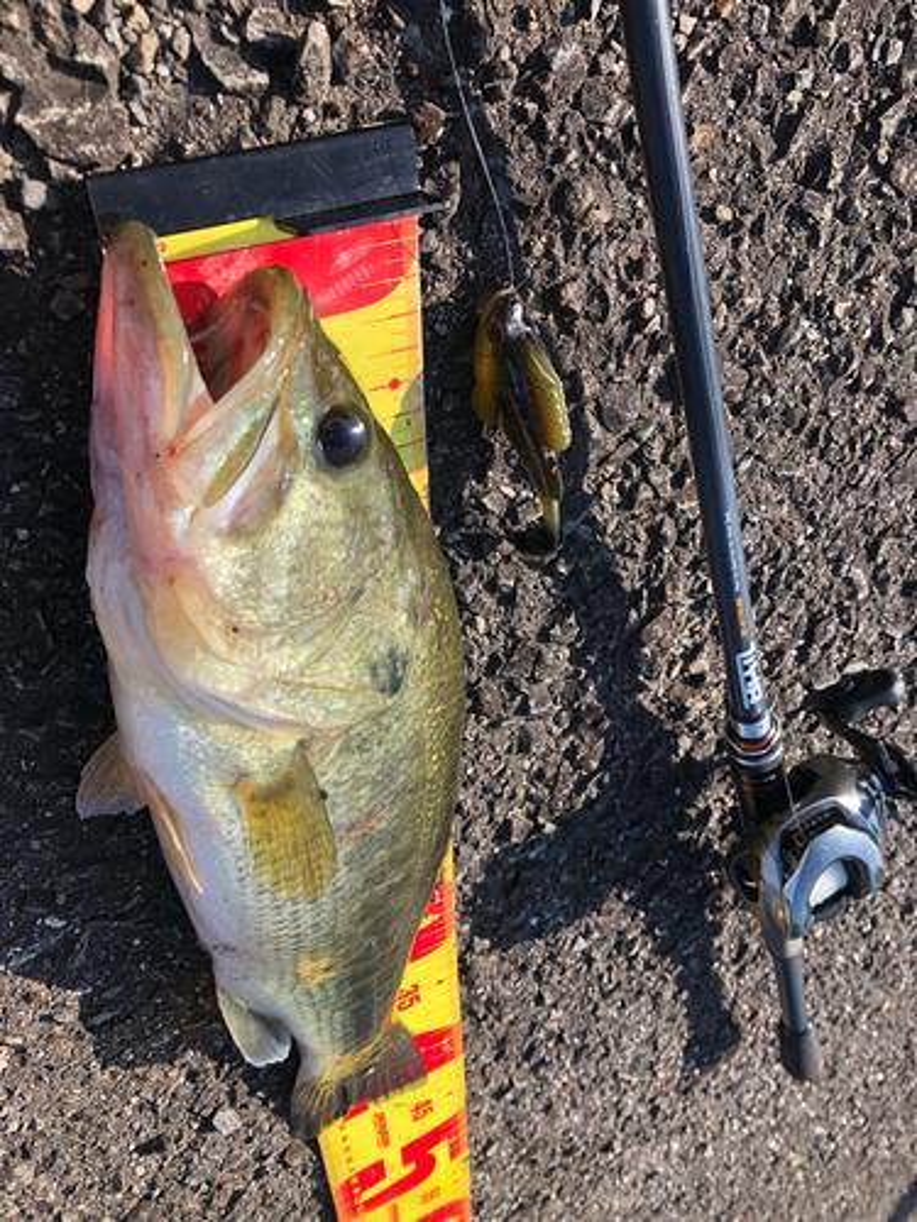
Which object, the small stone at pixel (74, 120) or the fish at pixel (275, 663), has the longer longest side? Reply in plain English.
The fish is bigger in reality.
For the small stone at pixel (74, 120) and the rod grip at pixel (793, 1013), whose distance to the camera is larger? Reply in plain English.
The more distant is the rod grip.
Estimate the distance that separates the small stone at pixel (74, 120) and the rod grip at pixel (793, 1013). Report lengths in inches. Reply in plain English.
~25.3 in
